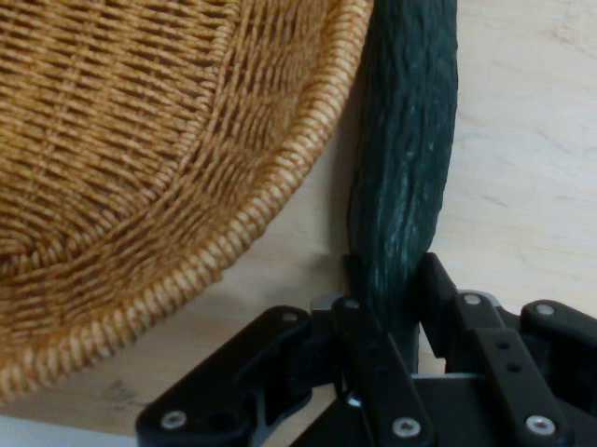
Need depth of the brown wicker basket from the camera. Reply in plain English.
21.2 centimeters or so.
